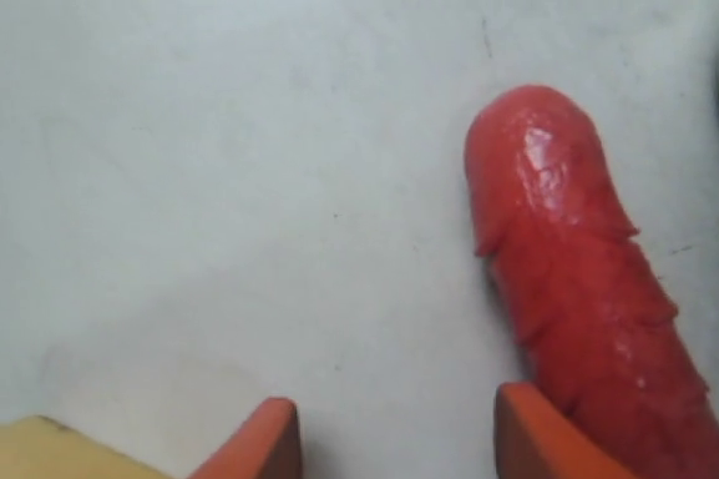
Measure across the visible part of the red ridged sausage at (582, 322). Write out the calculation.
True span: about 2.6 cm
Opposite edges: (525, 349), (660, 288)
Span in the image = sqrt((660 - 525)^2 + (349 - 288)^2) = 148 px
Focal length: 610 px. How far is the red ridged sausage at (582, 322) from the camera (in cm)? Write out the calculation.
Distance from the camera = focal length * true span / span in the image = 610 * 2.6 / 148 = 10.7 cm
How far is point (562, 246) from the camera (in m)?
0.11
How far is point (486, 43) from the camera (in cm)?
13.8
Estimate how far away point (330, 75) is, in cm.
13.9
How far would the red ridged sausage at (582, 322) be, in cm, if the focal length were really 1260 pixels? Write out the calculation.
Distance from the camera = focal length * true span / span in the image = 1260 * 2.6 / 148 = 22.1 cm
